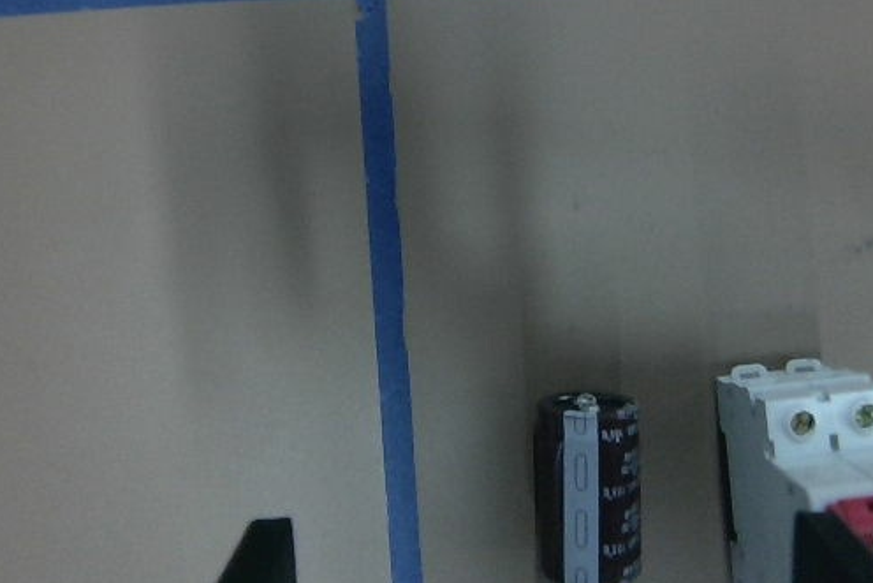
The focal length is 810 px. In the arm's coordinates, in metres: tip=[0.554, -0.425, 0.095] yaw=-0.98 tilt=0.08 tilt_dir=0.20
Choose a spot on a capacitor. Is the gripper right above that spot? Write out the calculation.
Capacitor: pixel (586, 432)
Spot straight below the gripper: (502, 411)
Gap right in the picture ≈ 0.022 m
Gap up in the picture ≈ 0.001 m
Picture right, in the arm's axes = (cos(yaw), sin(yaw)) = (cos(-0.98), sin(-0.98)) = (0.557, -0.830)
Picture up, in the arm's axes = (-sin(yaw), cos(yaw)) = (0.830, 0.557)
Move = gap right × picture right + gap up × picture up = 0.022 × (0.557, -0.830) + 0.001 × (0.830, 0.557) = (0.013, -0.018) m
Target = tip + move = (0.554, -0.425) + (0.013, -0.018) = (0.567, -0.443) m
Length of the move = √(0.013² + (-0.018)²) = 0.022 m
Lined up (within 0.02 m)? 0.022 ≥ 0.02, so no
